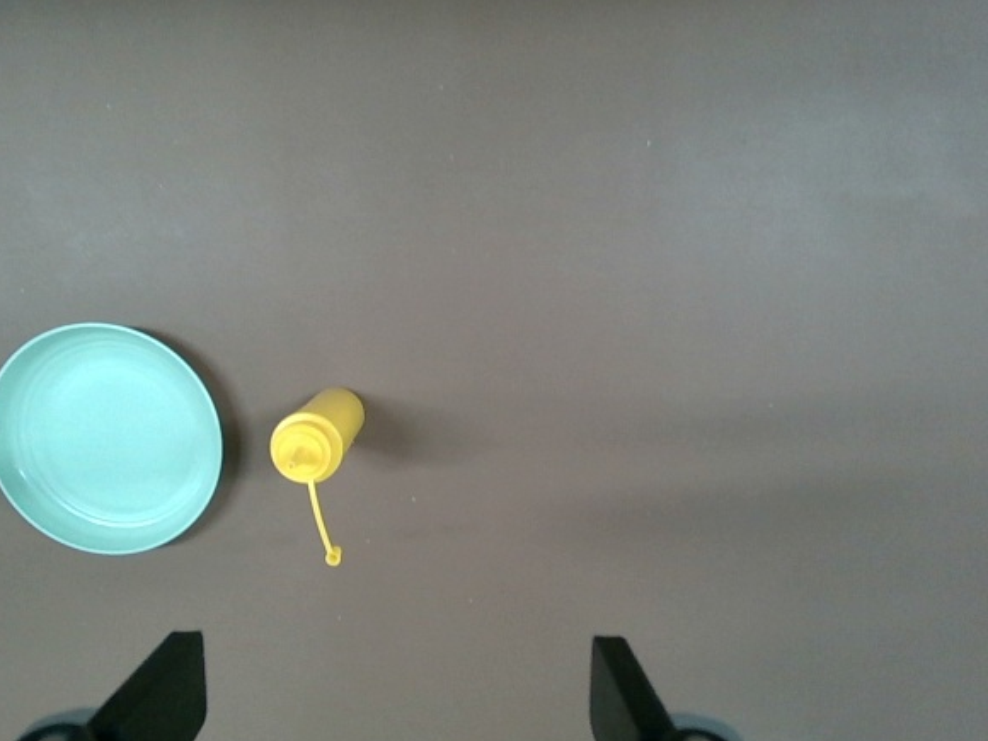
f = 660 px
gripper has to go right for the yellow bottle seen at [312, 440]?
No
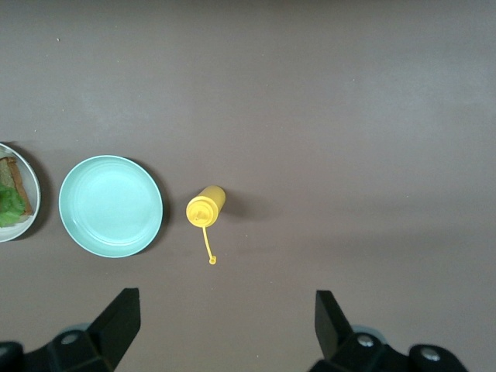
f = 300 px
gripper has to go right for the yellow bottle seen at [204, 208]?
No
